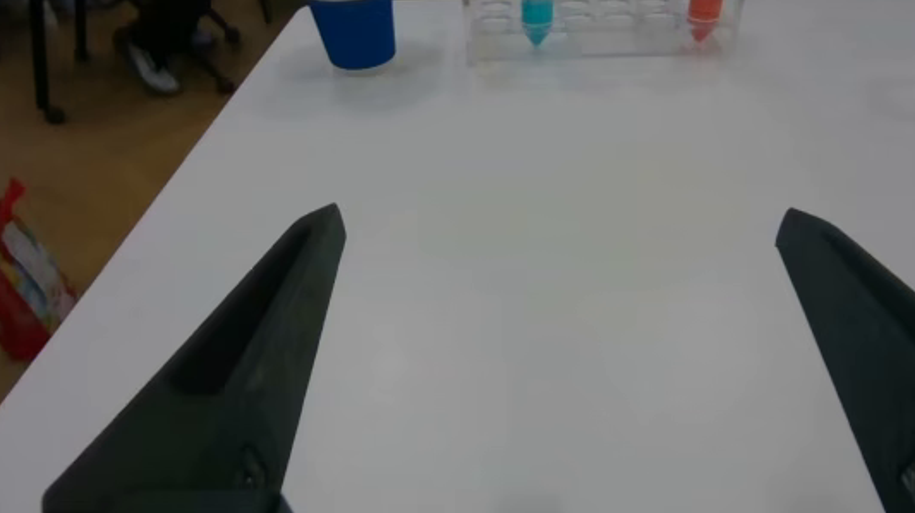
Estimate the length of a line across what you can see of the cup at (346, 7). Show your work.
True size ≈ 6.4 cm
Edges: (312, 9), (392, 5)
Size in pixels = sqrt((392 - 312)^2 + (9 - 5)^2) = 80 px
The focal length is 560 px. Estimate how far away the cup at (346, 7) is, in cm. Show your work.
Distance = focal length * true size / size in pixels = 560 * 6.4 / 80 = 44.8 cm
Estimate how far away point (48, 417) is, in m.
0.252
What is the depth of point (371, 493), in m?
0.224
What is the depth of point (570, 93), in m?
0.454
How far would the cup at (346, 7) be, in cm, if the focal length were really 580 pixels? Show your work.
Distance = focal length * true size / size in pixels = 580 * 6.4 / 80 = 46.4 cm
